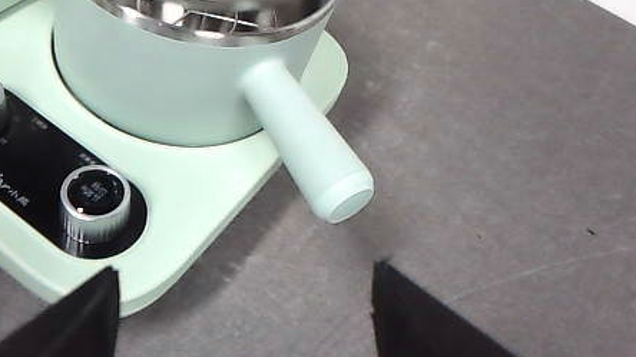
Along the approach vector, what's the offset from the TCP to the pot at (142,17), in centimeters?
19.2 cm
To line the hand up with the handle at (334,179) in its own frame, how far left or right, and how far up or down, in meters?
right by 0.039 m and down by 0.051 m
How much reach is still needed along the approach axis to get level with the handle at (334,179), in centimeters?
15.3 cm
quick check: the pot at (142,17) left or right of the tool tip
left
